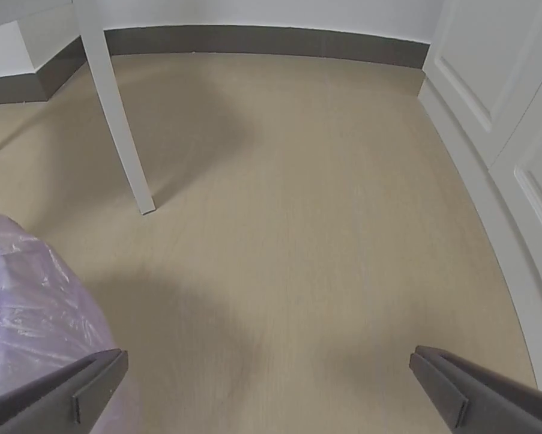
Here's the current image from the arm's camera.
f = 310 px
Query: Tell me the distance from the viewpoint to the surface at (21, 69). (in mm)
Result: 648 mm
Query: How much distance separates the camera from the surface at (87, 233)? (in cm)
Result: 47.9 cm
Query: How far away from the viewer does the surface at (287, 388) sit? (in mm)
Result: 360 mm
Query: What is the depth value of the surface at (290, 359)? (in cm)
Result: 38.2 cm
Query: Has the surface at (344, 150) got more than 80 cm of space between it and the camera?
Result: No
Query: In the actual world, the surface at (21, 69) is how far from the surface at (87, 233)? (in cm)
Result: 59.4 cm
